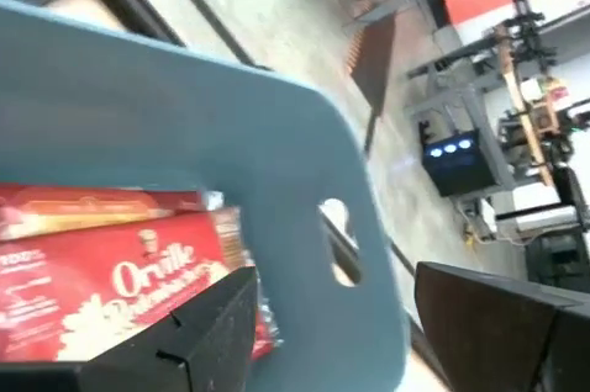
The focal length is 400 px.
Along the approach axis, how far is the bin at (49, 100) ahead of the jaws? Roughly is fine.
3 inches

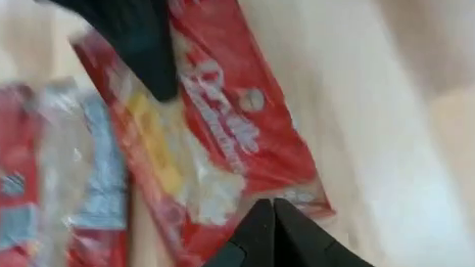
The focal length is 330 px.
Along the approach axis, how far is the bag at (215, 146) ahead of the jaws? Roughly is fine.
3 inches

